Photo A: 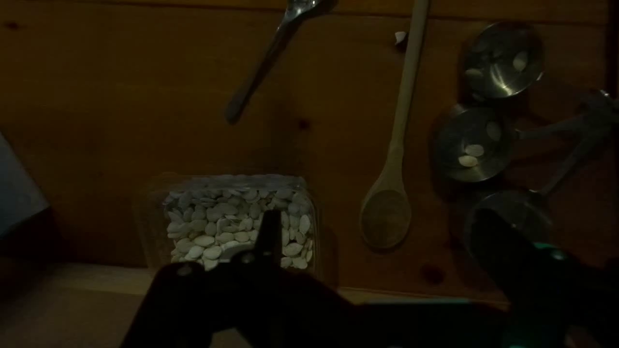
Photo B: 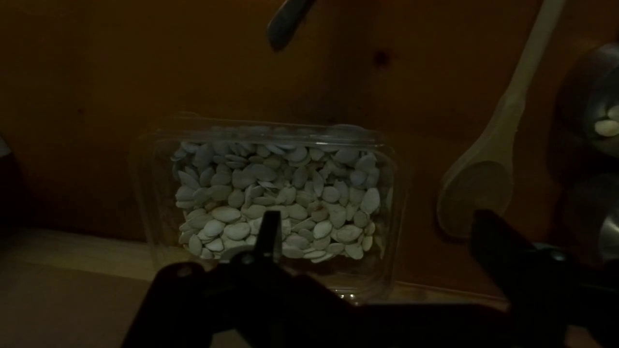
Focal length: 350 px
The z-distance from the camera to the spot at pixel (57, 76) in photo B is 11 inches.
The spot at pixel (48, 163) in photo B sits 13 inches from the camera.
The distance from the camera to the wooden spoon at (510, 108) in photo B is 10 inches.
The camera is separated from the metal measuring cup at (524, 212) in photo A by 13 inches.
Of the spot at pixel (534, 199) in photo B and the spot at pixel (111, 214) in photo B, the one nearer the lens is the spot at pixel (534, 199) in photo B.
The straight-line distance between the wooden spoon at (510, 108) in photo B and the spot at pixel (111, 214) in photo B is 14 inches.
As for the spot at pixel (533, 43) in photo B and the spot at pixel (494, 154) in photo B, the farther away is the spot at pixel (494, 154) in photo B.
